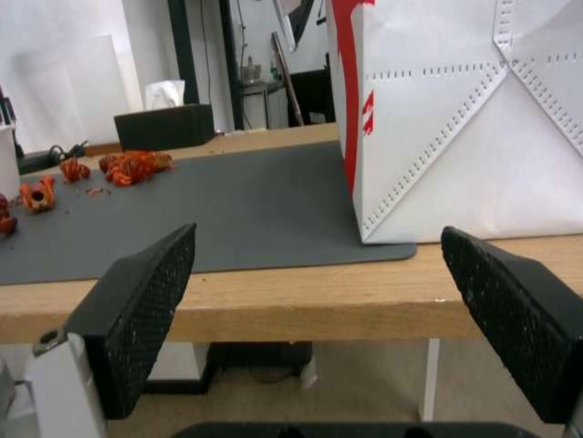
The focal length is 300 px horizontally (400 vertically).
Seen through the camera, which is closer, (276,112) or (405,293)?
(405,293)

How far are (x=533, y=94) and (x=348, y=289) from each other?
14.8 cm

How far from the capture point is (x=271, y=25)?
244.8 cm

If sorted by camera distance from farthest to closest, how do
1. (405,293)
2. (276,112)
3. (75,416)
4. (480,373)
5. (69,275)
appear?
(276,112)
(480,373)
(69,275)
(405,293)
(75,416)

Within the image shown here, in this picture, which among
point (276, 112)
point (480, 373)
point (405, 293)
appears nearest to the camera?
point (405, 293)

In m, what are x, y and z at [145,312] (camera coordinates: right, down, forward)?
(-0.041, 0.019, 0.083)

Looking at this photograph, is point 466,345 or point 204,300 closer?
point 204,300

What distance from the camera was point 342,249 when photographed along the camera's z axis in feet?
0.768

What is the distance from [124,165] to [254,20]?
85.90 inches

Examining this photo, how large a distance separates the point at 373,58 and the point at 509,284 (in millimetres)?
140

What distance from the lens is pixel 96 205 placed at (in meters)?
0.429

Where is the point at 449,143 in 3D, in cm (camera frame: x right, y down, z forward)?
(10.5, -3.9, 19.6)

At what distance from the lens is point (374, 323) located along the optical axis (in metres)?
0.186

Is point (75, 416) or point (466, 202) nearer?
point (75, 416)

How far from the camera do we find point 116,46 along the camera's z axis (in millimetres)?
806

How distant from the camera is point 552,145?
18.9cm

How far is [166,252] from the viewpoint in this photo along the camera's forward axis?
96mm

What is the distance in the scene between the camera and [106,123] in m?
0.840

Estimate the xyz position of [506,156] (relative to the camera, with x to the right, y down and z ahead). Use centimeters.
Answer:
(14.2, -3.3, 19.4)

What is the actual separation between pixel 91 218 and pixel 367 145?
0.365m

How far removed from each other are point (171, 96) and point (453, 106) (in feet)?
2.430

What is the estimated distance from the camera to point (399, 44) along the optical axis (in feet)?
0.604

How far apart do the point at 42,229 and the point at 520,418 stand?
50.26 inches
